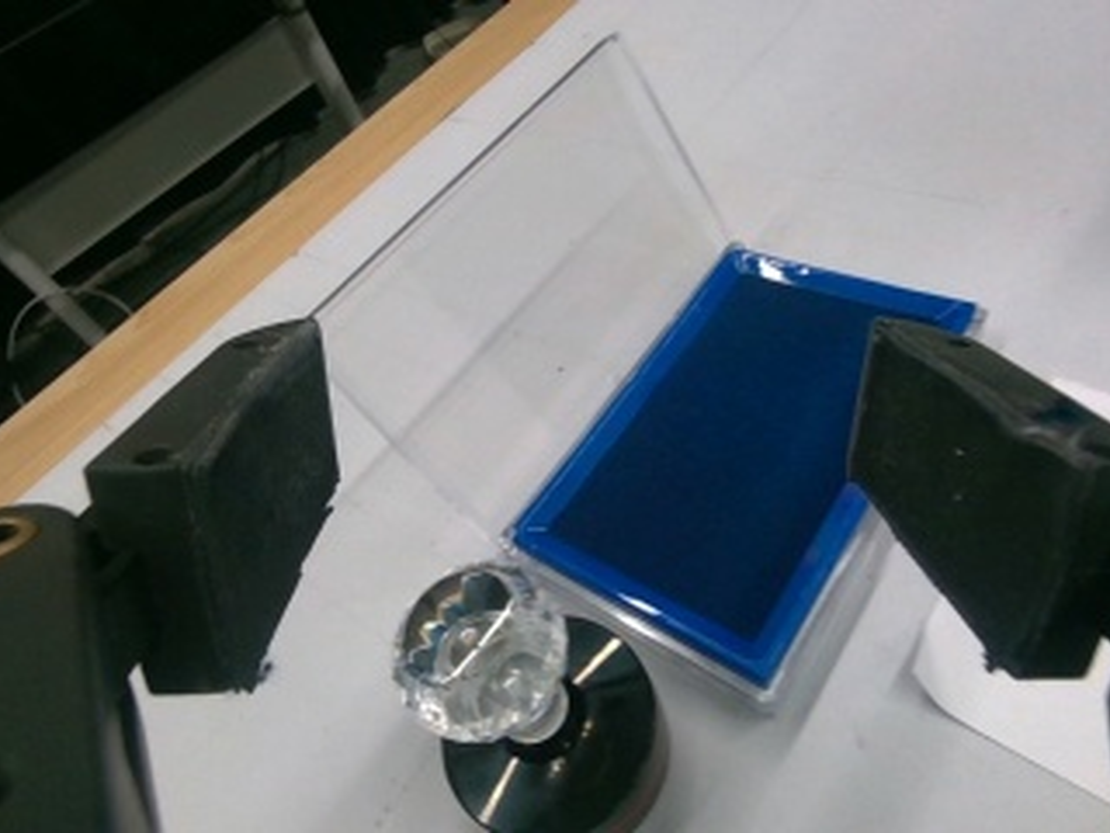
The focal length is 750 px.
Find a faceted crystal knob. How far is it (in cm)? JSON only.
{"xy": [480, 636], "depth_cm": 13.8}
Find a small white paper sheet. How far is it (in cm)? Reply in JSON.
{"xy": [1042, 720], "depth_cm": 16.6}
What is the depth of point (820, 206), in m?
0.29
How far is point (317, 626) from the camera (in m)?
0.24
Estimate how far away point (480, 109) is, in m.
0.42
